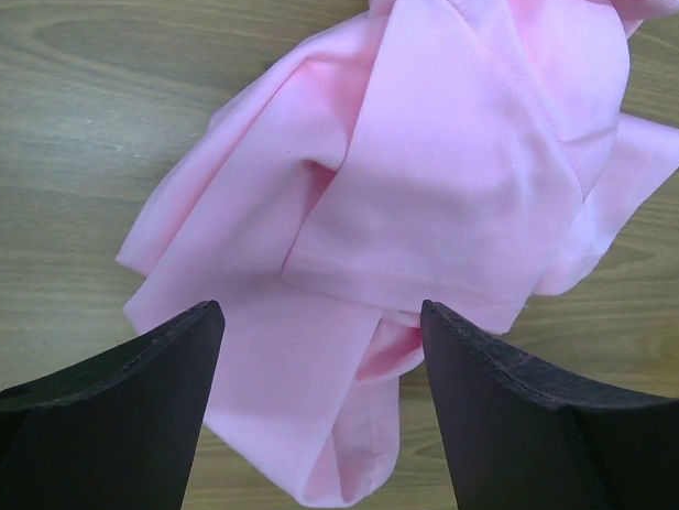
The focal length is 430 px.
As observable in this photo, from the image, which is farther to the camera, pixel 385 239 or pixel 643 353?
pixel 643 353

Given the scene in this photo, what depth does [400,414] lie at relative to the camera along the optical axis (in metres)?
0.259

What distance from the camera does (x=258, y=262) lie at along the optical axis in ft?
0.603

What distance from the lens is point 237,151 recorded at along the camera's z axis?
0.164 meters

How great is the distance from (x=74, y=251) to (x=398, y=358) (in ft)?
0.548

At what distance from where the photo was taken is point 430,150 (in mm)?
170

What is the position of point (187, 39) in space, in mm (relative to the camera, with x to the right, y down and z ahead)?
(-69, -97, 194)

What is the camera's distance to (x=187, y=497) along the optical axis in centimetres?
23.6

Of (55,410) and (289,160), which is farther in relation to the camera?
(289,160)

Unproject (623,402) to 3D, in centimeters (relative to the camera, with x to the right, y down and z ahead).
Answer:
(4.0, 2.1, 6.0)

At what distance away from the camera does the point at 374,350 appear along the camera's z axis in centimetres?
22.5

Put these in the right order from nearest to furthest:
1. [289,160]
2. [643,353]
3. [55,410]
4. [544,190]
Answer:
[55,410]
[289,160]
[544,190]
[643,353]

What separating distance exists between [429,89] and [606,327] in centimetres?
22.0

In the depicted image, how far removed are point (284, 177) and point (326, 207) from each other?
0.81 inches

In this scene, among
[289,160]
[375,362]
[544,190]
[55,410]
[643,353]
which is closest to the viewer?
[55,410]

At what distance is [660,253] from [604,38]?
17.9 centimetres

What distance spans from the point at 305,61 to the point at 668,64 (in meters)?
0.235

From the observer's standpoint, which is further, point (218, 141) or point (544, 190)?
point (544, 190)

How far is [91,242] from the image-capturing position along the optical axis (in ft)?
0.657

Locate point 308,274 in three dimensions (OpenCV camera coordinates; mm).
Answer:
(-13, 9, 188)

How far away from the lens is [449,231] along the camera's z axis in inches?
7.41

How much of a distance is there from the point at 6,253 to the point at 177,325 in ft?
0.434

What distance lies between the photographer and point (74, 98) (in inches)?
7.40
